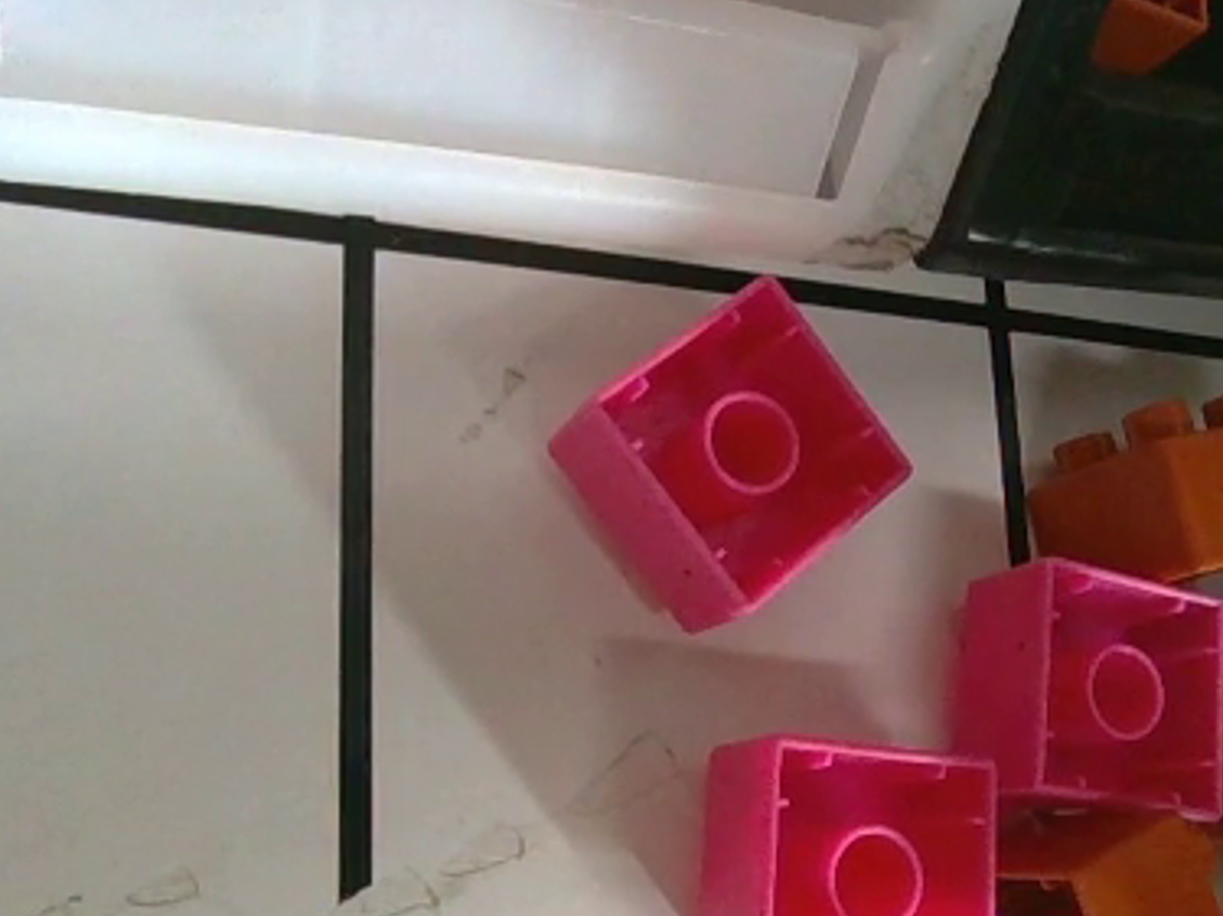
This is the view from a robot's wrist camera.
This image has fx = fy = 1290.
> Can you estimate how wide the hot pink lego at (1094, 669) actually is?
37 mm.
